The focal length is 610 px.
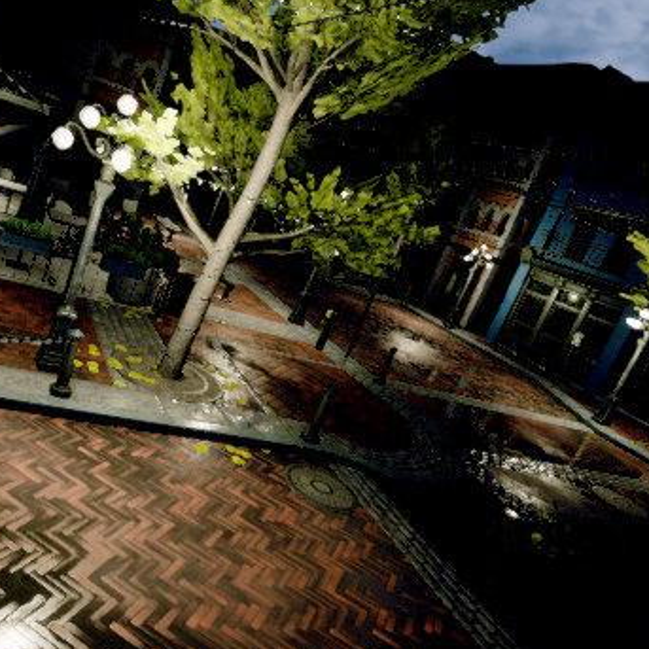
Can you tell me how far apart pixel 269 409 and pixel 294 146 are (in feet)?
53.4

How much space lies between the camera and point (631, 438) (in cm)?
1902

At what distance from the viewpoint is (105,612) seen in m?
4.50

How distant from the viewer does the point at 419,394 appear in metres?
14.8

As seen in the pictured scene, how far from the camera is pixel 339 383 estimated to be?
12.6 m

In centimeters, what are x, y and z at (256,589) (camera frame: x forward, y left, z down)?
(559, 65, 243)

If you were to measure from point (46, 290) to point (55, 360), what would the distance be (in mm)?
3732

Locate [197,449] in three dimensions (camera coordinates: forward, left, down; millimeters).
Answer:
(7611, 1645, 1598)

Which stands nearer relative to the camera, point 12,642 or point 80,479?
point 12,642

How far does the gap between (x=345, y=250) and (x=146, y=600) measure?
18.2 feet

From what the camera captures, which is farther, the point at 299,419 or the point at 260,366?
the point at 260,366

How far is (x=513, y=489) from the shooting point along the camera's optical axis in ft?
36.6

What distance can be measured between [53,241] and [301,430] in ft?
18.3

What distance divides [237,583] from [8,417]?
126 inches

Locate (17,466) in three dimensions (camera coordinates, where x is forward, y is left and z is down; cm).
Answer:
(566, 307, 143)

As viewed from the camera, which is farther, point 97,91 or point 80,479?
point 97,91

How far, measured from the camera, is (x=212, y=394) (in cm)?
916

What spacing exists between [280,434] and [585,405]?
15284 mm

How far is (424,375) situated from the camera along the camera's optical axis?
17.0m

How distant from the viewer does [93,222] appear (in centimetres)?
729

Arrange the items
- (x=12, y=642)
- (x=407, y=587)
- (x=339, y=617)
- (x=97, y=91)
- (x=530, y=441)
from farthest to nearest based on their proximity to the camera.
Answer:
(x=97, y=91)
(x=530, y=441)
(x=407, y=587)
(x=339, y=617)
(x=12, y=642)

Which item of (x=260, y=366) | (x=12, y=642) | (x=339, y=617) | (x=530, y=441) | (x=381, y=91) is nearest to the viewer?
(x=12, y=642)

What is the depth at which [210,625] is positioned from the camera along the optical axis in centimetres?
491
